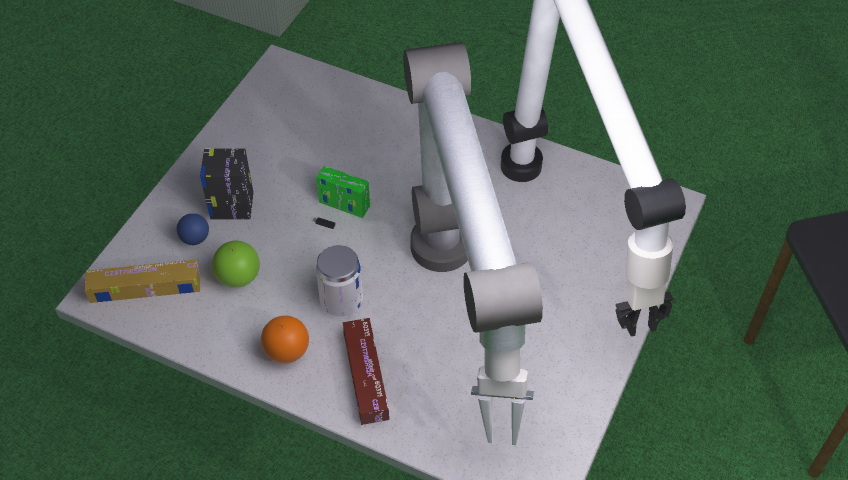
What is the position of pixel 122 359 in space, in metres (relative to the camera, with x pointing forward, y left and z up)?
(2.867, 0.764, -0.303)

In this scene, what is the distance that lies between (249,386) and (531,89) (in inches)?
26.88

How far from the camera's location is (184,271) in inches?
76.12

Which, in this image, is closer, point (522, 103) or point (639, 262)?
point (639, 262)

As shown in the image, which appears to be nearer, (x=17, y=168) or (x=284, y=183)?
(x=284, y=183)

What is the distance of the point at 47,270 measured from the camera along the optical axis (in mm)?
3036

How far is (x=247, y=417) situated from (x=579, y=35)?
1500 millimetres

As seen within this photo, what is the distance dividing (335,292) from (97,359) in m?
1.233

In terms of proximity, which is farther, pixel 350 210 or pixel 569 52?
pixel 569 52

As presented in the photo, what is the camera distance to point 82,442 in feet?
8.943

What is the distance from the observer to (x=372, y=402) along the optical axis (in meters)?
1.784

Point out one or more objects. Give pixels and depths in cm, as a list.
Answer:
- box (227, 183): 197.1 cm

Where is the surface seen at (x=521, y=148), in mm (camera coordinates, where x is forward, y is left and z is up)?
(2053, -177, 166)

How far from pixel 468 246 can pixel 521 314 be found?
0.416ft

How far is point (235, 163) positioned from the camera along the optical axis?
197.2cm

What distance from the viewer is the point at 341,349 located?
6.184 feet

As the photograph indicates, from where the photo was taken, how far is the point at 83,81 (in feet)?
11.381

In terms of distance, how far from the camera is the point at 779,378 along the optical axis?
2835 millimetres
